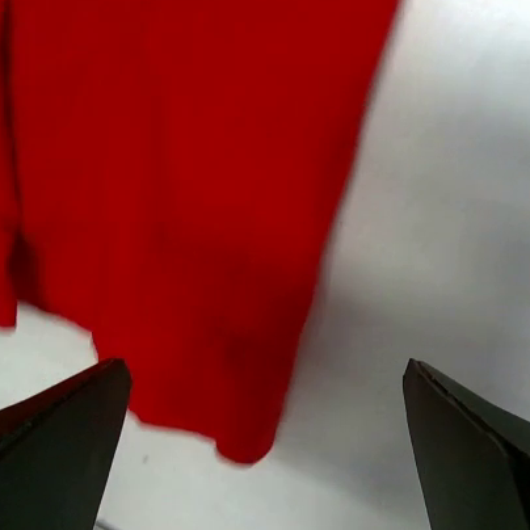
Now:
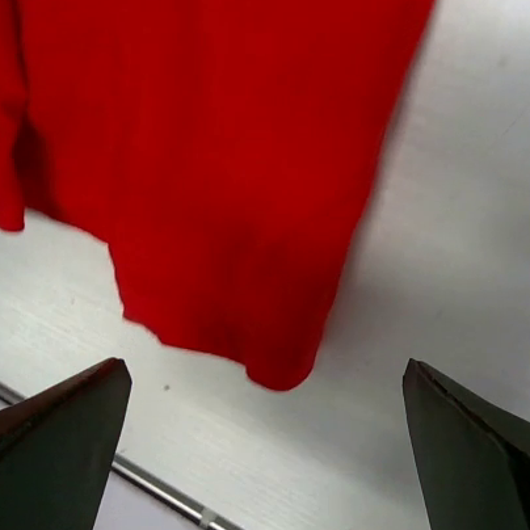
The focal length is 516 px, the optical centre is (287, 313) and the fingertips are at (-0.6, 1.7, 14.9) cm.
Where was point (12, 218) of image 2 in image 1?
[6, 318]
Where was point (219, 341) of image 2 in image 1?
[192, 414]
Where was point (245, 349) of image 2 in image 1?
[216, 421]
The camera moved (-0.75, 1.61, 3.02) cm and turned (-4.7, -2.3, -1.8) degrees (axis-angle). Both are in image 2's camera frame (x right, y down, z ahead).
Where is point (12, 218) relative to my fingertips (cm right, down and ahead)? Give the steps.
Match in image 1: (6, 318)
Lens distortion: small
With the camera's turn undone = (6, 318) rotated by (4.7, 2.3, 1.8) degrees = (32, 268)
Parallax in y = 268 - 218 = 50 px
Pixels from centre = 268 - 313 = -45 px
Depth = (focal length * move down - pixels from centre * move ahead) / parallax = (516 * 1.61 - (-45) * 3.02) / 50 = (830.76 - (-135.9)) / 50 = 966.66 / 50 = 19.3 cm
Right of the camera = (x - centre x) * depth / focal length = (12 - 287) * 19.3 / 516 = -10.3 cm
Down from the camera = (y - centre y) * depth / focal length = (218 - 313) * 19.3 / 516 = -3.6 cm
From the fingertips = (right, down, depth) - fingertips = (-10.3, -3.6, 19.3) - (-0.6, 1.7, 14.9) = (-9.7, -5.3, 4.4) cm
Would the fingertips close on that exact spot? no
